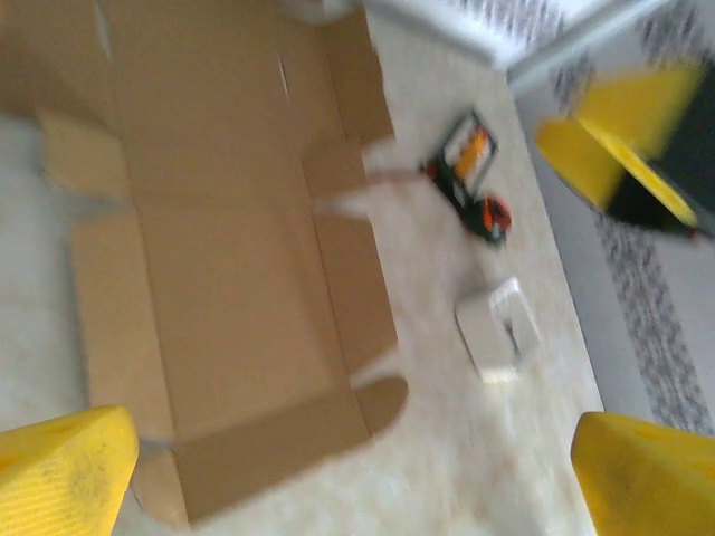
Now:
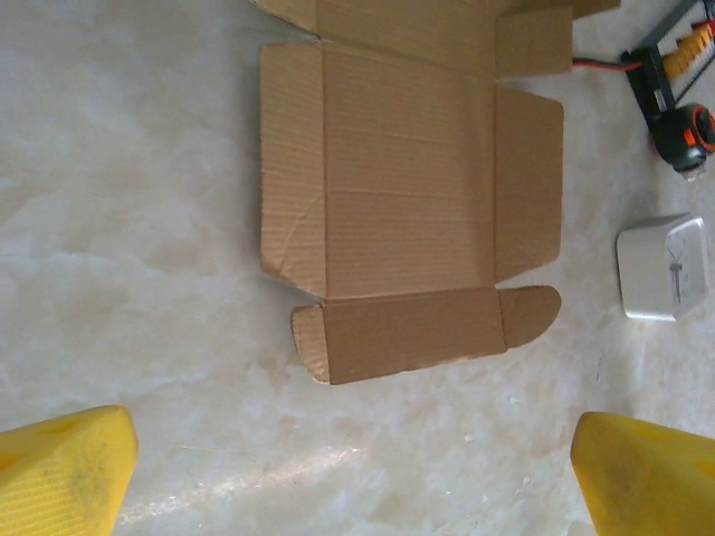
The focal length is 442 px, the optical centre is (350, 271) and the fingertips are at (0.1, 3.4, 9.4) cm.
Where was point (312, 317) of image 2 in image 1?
[161, 466]
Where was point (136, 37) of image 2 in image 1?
out of view
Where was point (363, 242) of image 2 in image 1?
[206, 376]
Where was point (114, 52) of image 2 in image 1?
out of view
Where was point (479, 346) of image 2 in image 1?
[345, 446]
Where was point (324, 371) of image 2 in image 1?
[181, 518]
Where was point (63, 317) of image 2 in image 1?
out of view
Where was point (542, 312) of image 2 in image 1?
[394, 398]
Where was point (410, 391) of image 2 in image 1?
[285, 511]
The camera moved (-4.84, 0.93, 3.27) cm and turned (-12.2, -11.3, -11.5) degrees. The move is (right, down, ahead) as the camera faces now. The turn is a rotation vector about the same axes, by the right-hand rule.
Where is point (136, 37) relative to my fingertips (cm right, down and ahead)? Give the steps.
Same point in image 1: out of view, so can't triangulate
Depth by eye ≈ 20.6 cm
Right of the camera ≈ -10.1 cm
Down from the camera ≈ -11.1 cm
Offset = (right, down, depth) - fingertips = (-10.1, -11.1, 20.6) - (0.1, 3.4, 9.4) = (-10.2, -14.5, 11.2) cm
Would the fingertips close on that exact spot? no
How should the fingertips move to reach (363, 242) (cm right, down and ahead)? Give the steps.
Same point in image 1: (206, 376)
Lens distortion: small
Corrected for the turn = (206, 376) rotated by (12.2, 11.3, 11.5) degrees = (292, 258)
Disparity in x = 292 - 363 = -71 px
Pixels from centre = 292 - 350 = -58 px
Depth = (focal length * move right - pixels from centre * move ahead) / disparity = (442 * (-4.84) - (-58) * 3.27) / (-71) = (-2139.28 - (-189.66)) / (-71) = -1949.62 / (-71) = 27.5 cm
Right of the camera = (x - centre x) * depth / focal length = (363 - 350) * 27.5 / 442 = 0.8 cm
Down from the camera = (y - centre y) * depth / focal length = (242 - 271) * 27.5 / 442 = -1.8 cm
Offset = (right, down, depth) - fingertips = (0.8, -1.8, 27.5) - (0.1, 3.4, 9.4) = (0.7, -5.2, 18.1) cm
Would the fingertips close on that exact spot? no
